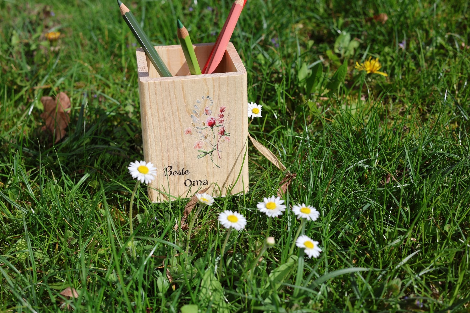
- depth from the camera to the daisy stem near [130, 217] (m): 0.450
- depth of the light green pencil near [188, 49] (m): 0.465
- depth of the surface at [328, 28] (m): 0.759
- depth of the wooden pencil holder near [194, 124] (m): 0.473
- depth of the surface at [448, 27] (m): 0.725
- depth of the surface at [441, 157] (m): 0.514
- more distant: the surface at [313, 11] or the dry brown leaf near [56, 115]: surface at [313, 11]
